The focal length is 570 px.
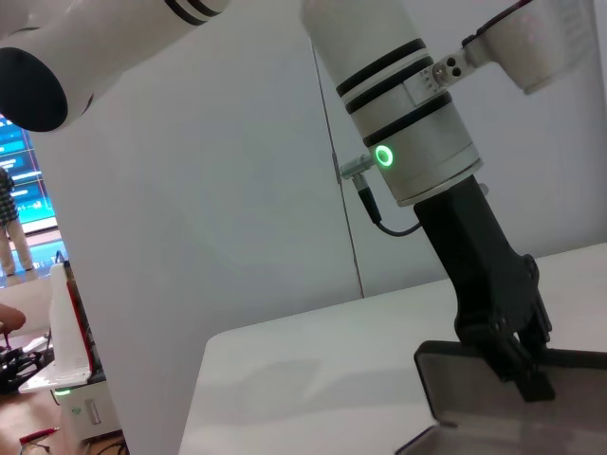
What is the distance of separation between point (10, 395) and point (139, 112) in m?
2.402

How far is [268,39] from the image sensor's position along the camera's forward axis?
72.9 centimetres

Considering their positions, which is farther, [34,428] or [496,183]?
[34,428]

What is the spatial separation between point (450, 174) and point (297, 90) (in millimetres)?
437

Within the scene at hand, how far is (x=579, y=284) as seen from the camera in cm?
69.4

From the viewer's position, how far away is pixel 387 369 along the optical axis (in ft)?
1.921

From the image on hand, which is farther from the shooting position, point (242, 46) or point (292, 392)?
point (242, 46)

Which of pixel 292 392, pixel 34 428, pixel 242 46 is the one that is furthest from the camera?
pixel 34 428

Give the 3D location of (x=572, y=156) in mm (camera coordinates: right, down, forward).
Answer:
(356, -99, 786)

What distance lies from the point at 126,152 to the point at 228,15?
218 millimetres

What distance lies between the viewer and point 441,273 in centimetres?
80.6

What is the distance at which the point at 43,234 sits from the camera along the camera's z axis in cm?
433.0

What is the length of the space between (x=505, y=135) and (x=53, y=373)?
189.7 cm

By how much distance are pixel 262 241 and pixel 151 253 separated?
152 mm

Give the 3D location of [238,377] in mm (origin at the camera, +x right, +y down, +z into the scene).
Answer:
(-78, 162, 629)

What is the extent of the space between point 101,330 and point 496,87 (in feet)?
2.066

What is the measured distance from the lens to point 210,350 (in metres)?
0.717

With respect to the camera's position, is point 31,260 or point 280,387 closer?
point 280,387

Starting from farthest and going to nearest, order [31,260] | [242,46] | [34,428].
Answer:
[31,260] > [34,428] > [242,46]

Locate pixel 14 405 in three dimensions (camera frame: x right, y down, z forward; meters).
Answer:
(-1.291, 0.770, 2.537)

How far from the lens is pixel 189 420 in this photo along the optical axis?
560 millimetres

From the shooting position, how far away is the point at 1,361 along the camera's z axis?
2.845 m

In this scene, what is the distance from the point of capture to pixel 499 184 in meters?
0.790
